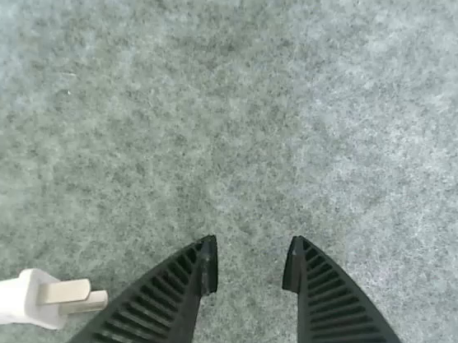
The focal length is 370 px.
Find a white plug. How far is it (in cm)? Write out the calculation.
Position in the image: (35, 298)
Opposite edges: (39, 326), (44, 273)
Span in the image = √((44 − 39)² + (326 − 273)²) = 53 px
Physical span ≈ 1.6 cm
Distance = focal length × physical span / span in the image = 370 × 1.6 / 53 = 11.2 cm
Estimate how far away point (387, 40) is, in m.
0.15
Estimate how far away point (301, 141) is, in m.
0.14
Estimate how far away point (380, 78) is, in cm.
15.2
